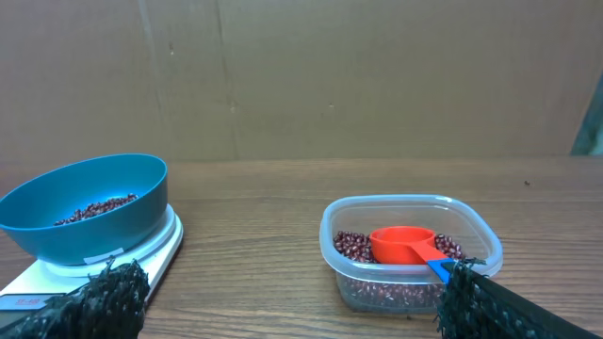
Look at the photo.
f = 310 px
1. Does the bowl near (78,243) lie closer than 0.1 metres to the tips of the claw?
no
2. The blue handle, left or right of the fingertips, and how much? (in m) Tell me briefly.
0.105 metres right.
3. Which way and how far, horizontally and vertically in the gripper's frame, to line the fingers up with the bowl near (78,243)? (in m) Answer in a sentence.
The sideways and vertical offset from the gripper's axis to the bowl near (78,243) is 0.212 metres left and 0.115 metres down.
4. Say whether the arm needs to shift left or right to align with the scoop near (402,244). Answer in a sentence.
Pretty sure it's right.
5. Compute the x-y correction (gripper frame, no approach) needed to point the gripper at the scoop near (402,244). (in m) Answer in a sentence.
The gripper should go 0.096 metres right and 0.113 metres down.
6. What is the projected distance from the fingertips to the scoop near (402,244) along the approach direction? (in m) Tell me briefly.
0.160 metres from the fingertips.
